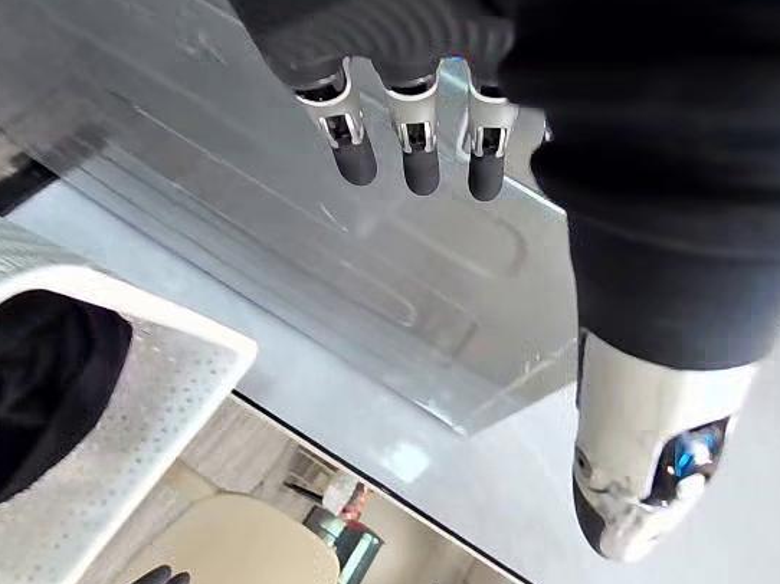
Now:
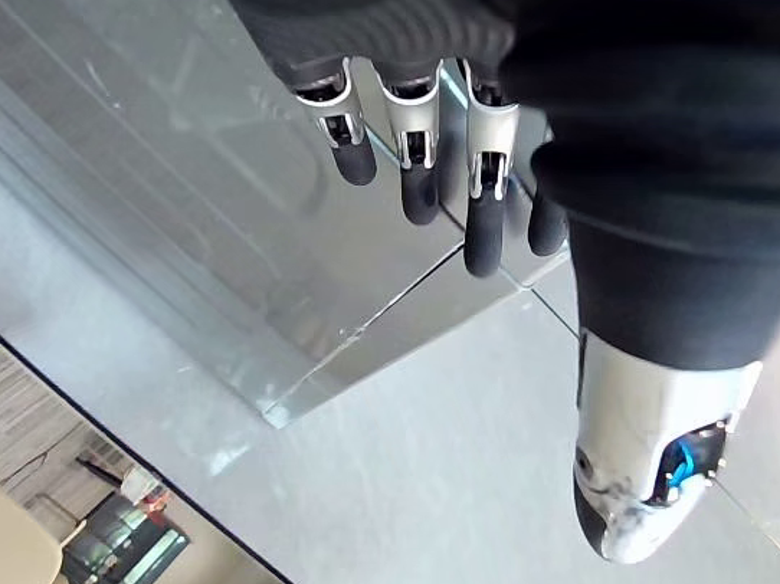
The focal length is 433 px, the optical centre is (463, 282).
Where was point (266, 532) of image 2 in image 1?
[480, 529]
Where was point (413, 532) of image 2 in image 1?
hidden
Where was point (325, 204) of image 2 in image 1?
[516, 267]
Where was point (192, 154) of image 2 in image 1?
[399, 248]
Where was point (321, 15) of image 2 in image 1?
on the gripper
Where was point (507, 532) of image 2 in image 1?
[699, 510]
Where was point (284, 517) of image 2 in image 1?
[491, 515]
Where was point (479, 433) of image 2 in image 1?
hidden
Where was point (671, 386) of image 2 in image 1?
on the gripper
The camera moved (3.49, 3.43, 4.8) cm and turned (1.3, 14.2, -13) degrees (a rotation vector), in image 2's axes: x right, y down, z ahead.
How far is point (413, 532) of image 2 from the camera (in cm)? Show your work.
Match in image 1: hidden, so can't triangulate
Depth ≈ 61.6 cm
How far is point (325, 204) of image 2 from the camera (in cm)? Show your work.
Match in image 1: (516, 267)
Lens distortion: small
With the camera's turn undone = (516, 267) rotated by (-1.3, -14.2, 13) degrees = (410, 277)
Shift in x = 410 - 325 = 85 px
Pixels from centre = 410 - 463 = -53 px
Depth = (focal length × move right - pixels from centre × move ahead) / shift = (433 × 3.49 - (-53) × 4.8) / 85 = (1511.17 - (-254.4)) / 85 = 1765.57 / 85 = 20.8 cm
